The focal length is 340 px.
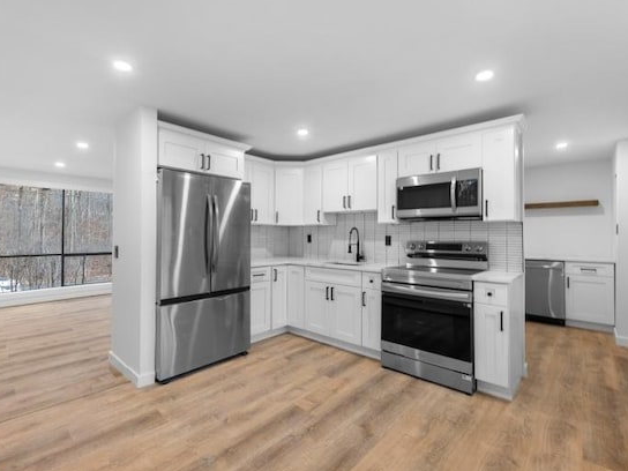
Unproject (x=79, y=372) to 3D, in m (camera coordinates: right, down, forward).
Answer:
(-2.24, 1.30, 3.14)

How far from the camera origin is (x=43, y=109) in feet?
9.81

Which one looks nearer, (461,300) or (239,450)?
(239,450)

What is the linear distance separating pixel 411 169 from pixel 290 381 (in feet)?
8.06

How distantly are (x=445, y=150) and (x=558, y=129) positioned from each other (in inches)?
52.7

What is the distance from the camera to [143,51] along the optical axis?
2059mm

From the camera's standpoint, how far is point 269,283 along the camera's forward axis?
4.16 meters

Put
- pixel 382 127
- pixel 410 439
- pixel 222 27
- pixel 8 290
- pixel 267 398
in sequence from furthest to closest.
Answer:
pixel 8 290, pixel 382 127, pixel 267 398, pixel 410 439, pixel 222 27

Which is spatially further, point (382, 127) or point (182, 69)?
point (382, 127)

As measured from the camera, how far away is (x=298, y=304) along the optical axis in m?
4.31

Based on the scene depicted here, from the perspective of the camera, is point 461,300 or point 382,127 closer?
point 461,300

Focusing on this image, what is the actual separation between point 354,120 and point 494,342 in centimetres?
233

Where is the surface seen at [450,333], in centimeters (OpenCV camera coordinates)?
(118, 84, 297)

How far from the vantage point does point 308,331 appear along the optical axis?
4.23m

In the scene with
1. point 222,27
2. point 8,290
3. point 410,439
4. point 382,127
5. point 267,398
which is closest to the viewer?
point 222,27

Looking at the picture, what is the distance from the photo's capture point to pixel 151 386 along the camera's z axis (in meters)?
2.89

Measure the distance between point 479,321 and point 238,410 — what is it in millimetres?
2065

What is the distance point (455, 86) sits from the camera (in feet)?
8.50

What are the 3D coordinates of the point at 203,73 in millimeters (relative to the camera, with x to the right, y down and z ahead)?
(-784, -1151, 2353)

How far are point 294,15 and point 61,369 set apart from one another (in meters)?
3.68

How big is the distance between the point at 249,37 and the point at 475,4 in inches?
46.7

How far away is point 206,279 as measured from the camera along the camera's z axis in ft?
10.6

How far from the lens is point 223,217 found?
3400mm
